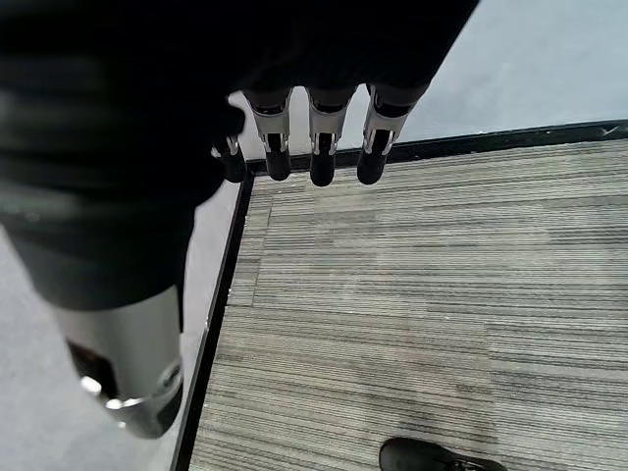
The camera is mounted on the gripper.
The surface at column 585, row 50 and the surface at column 424, row 82 differ in depth, and the closer of them is the surface at column 424, row 82.
Looking through the camera, the surface at column 558, row 240 is about 583 mm away.
Of the surface at column 589, row 346 and the surface at column 570, row 200, the more distant from the viewpoint is the surface at column 570, row 200.
The picture puts the surface at column 580, row 169 at a depth of 623 mm.
As far as I can tell, the surface at column 488, row 261 is 606 mm from the camera.
